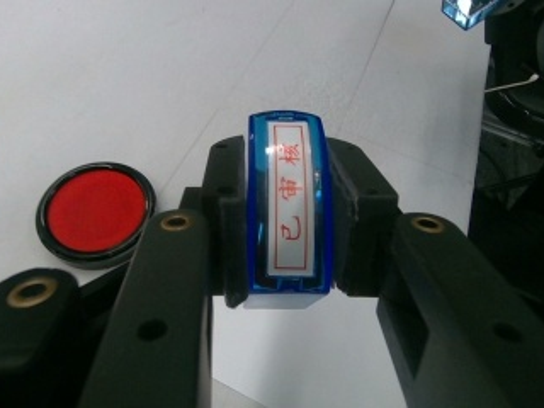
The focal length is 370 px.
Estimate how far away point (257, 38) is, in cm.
33.5
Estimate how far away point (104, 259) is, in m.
0.20
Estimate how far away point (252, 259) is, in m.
0.10
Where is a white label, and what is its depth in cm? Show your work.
Pixel: (289, 260)
Edges: (290, 123), (290, 276)
Size in the image = 276 − 123 = 153 px
Real size ≈ 4.2 cm
Depth = focal length × real size / size in the image = 370 × 4.2 / 153 = 10.2 cm
